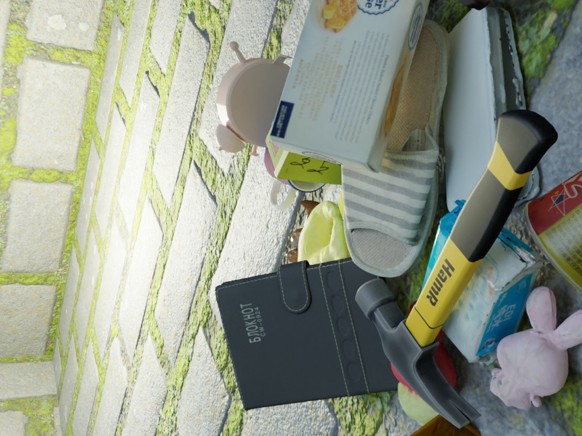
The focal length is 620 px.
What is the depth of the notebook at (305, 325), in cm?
73.0
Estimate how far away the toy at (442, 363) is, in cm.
65.3
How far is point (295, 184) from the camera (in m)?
0.851
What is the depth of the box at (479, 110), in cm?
61.2
